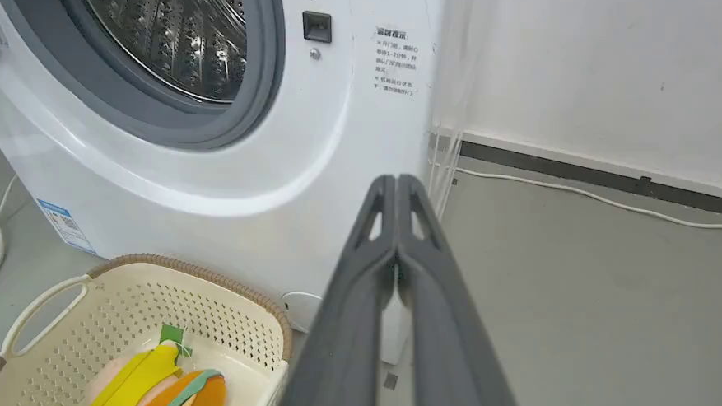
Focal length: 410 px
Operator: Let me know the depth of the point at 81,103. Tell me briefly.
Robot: Close to 480 mm.
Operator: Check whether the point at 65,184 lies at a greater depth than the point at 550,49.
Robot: Nope.
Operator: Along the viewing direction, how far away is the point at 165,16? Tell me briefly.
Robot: Depth: 559 mm.
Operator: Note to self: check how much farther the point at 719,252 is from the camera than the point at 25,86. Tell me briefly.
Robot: by 230 mm
